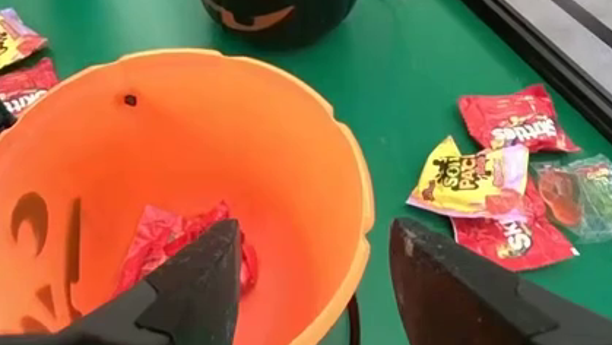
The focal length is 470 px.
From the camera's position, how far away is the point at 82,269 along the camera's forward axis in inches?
10.65

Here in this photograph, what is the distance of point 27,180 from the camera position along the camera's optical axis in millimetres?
225

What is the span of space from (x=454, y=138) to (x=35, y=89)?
1.174 ft

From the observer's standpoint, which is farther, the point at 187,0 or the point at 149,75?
the point at 187,0

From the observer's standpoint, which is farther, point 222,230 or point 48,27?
point 48,27

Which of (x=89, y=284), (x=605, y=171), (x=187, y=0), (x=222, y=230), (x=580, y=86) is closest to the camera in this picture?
(x=222, y=230)

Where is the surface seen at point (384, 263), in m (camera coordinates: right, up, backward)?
(0.053, -0.063, -0.333)

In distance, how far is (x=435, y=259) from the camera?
0.085 metres

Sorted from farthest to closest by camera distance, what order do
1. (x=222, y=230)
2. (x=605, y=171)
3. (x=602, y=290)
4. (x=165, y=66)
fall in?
(x=605, y=171)
(x=602, y=290)
(x=165, y=66)
(x=222, y=230)

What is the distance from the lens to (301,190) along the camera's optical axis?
27.7 centimetres

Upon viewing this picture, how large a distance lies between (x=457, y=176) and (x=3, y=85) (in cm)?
38.3

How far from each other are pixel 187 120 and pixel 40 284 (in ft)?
0.387

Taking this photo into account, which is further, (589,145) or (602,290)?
(589,145)

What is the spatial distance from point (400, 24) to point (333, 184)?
28.5cm

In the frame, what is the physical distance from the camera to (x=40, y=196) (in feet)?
0.769

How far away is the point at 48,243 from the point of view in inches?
9.51

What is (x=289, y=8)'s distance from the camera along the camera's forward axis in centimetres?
38.0

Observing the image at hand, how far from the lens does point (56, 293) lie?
24.3 cm

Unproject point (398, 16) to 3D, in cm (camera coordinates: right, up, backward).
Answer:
(9.0, 15.4, -47.5)

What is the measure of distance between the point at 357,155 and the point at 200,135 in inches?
4.47

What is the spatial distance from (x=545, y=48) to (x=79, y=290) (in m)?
0.423

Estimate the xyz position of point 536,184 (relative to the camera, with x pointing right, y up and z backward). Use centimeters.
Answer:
(16.8, -0.9, -36.1)

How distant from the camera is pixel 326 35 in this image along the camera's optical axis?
455 mm
